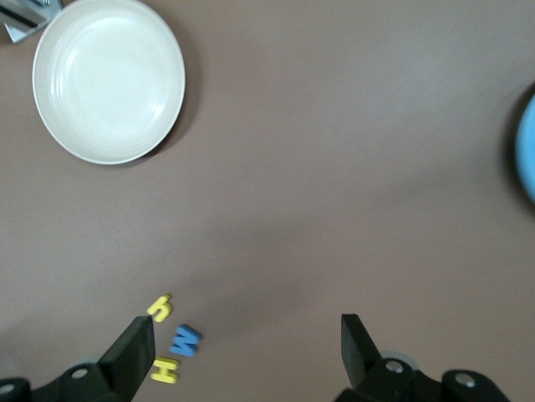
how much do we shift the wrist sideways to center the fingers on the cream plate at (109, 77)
Left by 190 mm.
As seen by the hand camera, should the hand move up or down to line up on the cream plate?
Up.
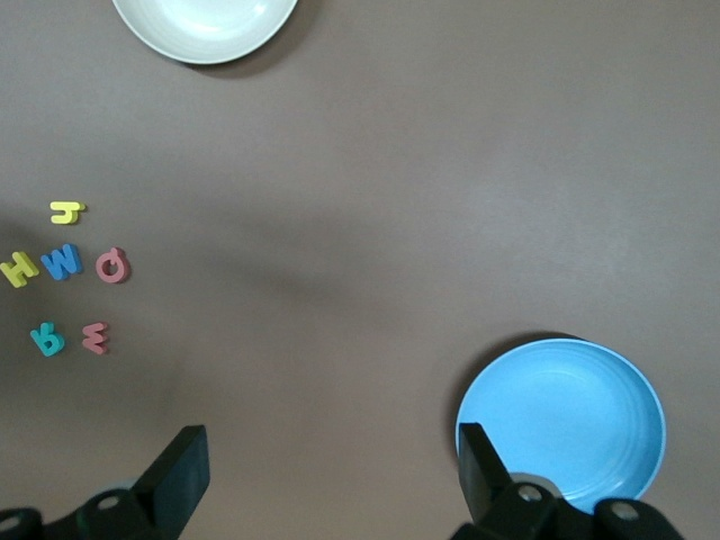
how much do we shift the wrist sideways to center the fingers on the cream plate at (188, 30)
Left by 160 mm.
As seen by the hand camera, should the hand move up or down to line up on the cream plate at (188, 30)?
Up.
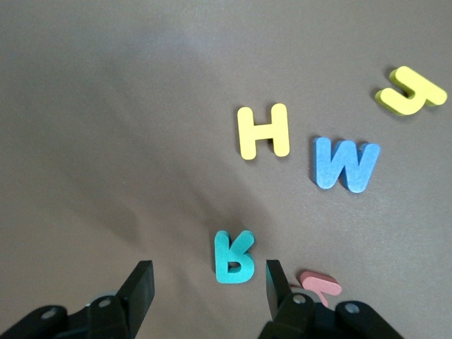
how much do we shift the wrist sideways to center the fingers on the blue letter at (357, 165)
Right by 89 mm.
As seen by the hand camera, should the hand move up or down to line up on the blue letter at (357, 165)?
Up.
